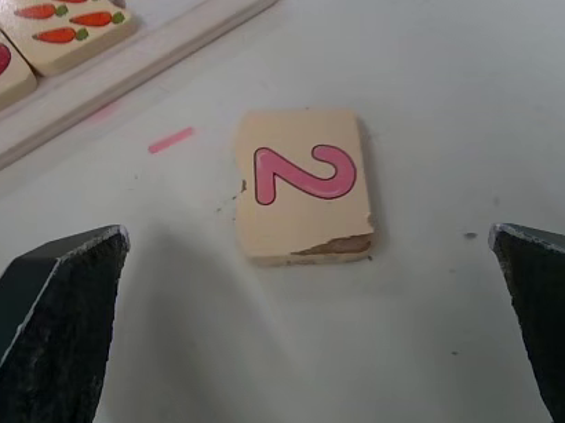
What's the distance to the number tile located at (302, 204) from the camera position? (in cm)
Roughly 11.0cm.

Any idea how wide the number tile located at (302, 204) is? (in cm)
It's about 2.5cm across.

